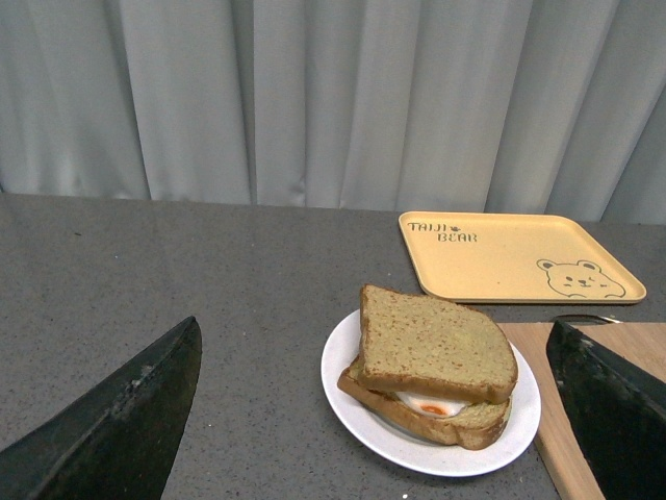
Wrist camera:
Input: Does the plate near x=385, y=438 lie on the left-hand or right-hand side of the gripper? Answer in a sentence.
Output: Horizontally, the plate near x=385, y=438 is offset from the gripper to the right.
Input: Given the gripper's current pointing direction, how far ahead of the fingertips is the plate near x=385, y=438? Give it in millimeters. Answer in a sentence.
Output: Along the gripper's pointing direction, the plate near x=385, y=438 lies ahead of the fingertips by 140 mm.
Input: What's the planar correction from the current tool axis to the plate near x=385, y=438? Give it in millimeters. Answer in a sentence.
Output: To center the plate near x=385, y=438 on the tool axis, the gripper moves 33 mm to the right and 231 mm down.
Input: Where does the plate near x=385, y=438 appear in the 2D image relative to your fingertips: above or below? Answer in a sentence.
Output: In the 2D image, the plate near x=385, y=438 is below the fingertips.
